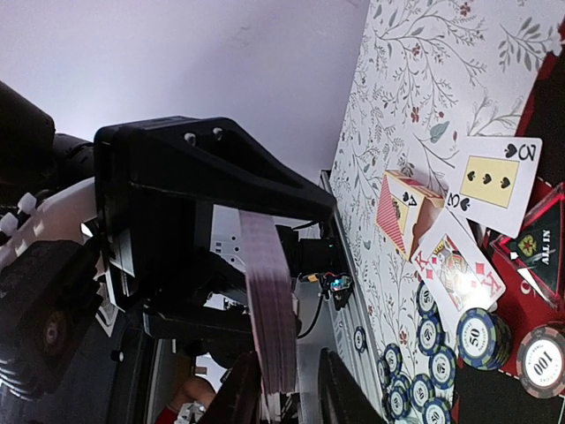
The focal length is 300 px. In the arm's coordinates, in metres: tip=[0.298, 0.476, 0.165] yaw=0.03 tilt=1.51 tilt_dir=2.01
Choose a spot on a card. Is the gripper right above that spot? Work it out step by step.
Card: pixel (493, 176)
Going straight down, the gripper lands at: (288, 364)
Error right in the image ≈ 0.011 m
Error up in the image ≈ 0.106 m
Image right, in the arm's axes = (cos(yaw), sin(yaw)) = (cos(0.03), sin(0.03)) = (1.000, 0.030)
Image up, in the arm's axes = (-sin(yaw), cos(yaw)) = (-0.030, 1.000)
Move = error right × image right + error up × image up = 0.011 × (1.000, 0.030) + 0.106 × (-0.030, 1.000) = (0.008, 0.106) m
New position = tip + move = (0.298, 0.476) + (0.008, 0.106) = (0.306, 0.582) m
Length of the move = √(0.008² + 0.106²) = 0.106 m
Lined up (within 0.02 m)? 0.106 ≥ 0.02, so no
